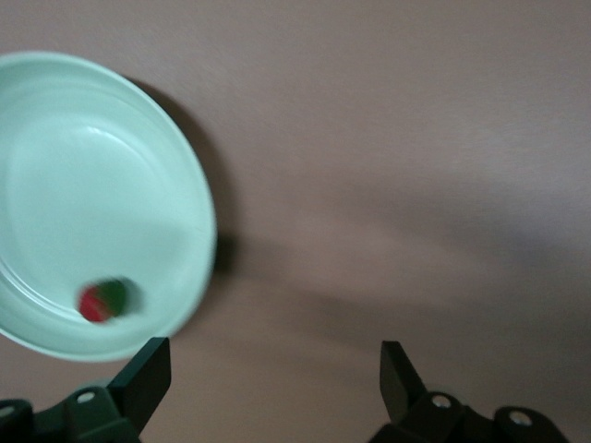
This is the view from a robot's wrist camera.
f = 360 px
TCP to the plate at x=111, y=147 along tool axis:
7.9 cm
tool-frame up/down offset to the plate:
up 10.7 cm
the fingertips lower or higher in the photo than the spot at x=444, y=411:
higher
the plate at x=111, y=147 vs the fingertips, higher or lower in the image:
higher
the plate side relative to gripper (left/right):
left
